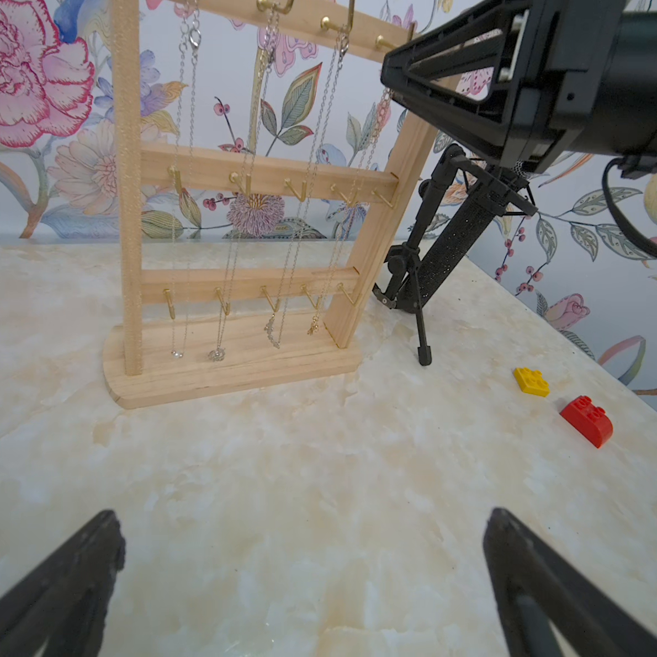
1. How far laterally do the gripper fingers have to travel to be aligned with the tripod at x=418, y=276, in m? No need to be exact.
0.15 m right
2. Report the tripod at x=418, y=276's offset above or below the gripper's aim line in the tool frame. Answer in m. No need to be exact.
0.08 m down
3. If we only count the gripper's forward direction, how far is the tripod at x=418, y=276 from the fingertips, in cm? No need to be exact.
40 cm
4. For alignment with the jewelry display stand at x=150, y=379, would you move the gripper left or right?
Left
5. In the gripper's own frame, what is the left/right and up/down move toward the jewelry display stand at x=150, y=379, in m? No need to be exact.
0.13 m left, 0.09 m down
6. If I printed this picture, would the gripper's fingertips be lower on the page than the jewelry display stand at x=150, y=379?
Yes
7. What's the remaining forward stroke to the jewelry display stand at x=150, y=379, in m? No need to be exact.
0.19 m
